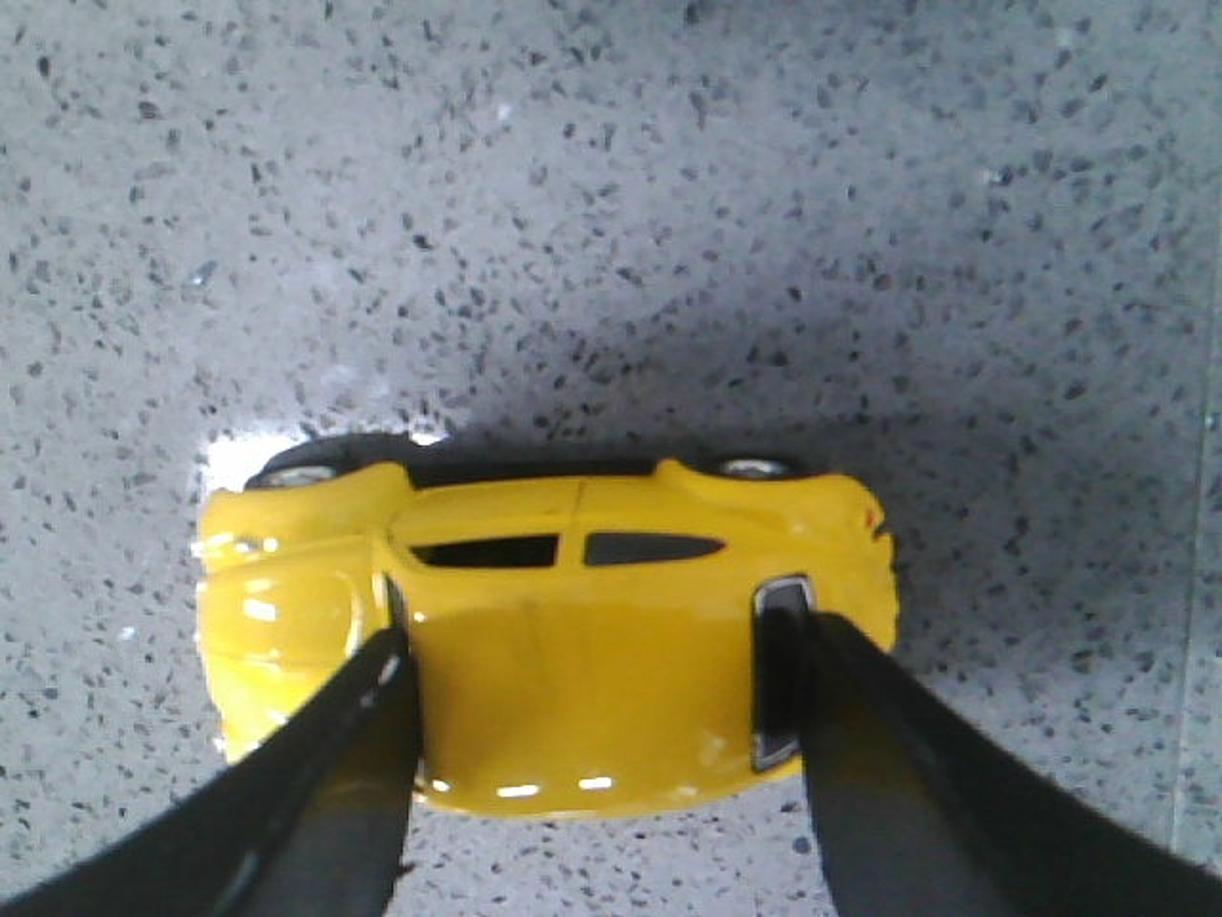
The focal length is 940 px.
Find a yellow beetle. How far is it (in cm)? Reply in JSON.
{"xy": [600, 616], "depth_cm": 11.4}
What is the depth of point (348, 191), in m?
0.144
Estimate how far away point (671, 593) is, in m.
0.116
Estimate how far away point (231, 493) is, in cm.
13.4
